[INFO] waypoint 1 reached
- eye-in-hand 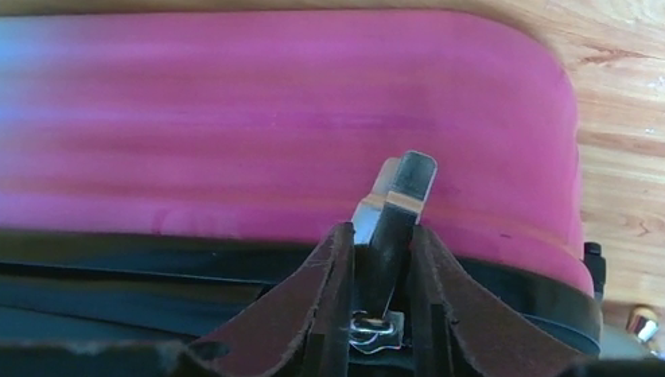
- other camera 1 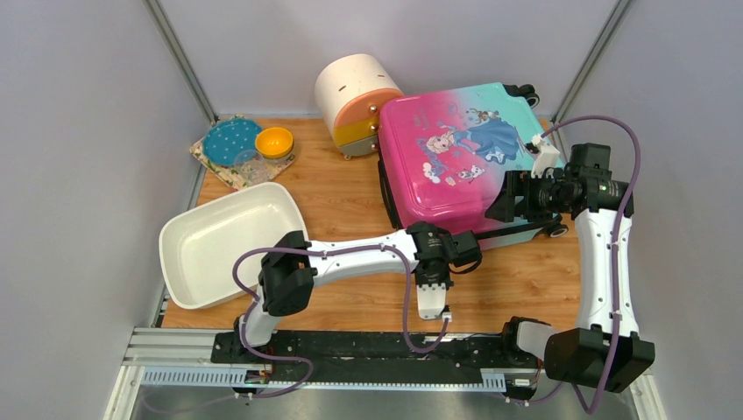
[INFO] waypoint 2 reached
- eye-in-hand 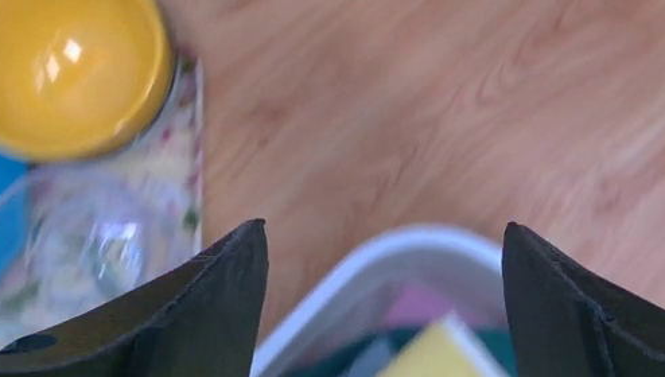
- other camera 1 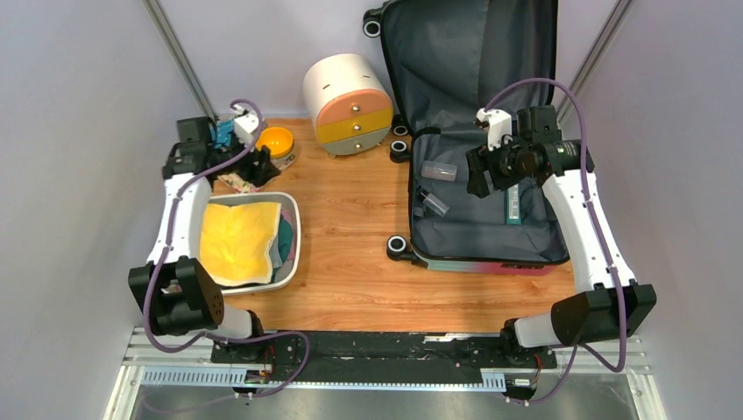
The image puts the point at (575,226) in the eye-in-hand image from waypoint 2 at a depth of 35.7 cm.
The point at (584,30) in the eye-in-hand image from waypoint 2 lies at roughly 37.3 cm from the camera.
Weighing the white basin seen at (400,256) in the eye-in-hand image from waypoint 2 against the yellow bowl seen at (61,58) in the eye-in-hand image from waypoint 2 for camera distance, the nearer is the white basin.
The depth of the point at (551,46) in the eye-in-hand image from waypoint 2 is 37.4 cm.
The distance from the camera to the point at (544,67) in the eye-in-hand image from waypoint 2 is 37.3 cm.
